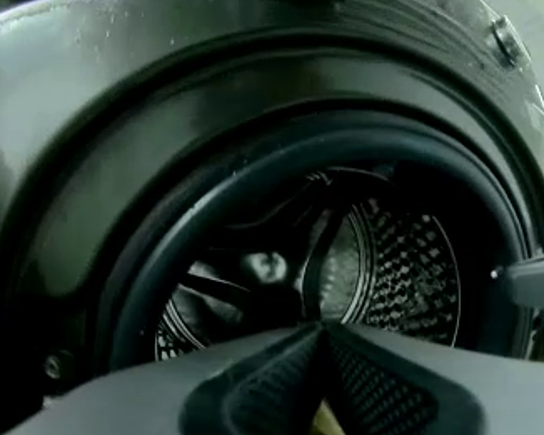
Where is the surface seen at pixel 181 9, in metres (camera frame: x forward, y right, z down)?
(0.098, -0.048, -0.099)

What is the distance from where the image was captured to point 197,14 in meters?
0.100

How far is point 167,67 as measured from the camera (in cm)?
10.9

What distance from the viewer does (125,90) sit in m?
0.109

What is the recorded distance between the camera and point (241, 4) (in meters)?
0.104

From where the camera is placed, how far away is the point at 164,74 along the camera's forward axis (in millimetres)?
109

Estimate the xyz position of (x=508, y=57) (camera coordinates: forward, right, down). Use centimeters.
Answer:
(16.8, 25.2, -17.6)

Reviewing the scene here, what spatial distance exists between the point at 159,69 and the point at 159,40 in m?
0.014

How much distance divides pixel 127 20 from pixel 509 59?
1.134ft

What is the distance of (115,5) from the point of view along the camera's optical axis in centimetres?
9.2

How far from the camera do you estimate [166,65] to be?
0.357 ft

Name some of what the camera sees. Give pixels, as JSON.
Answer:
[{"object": "open drum", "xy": [351, 272]}]

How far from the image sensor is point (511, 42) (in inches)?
6.23
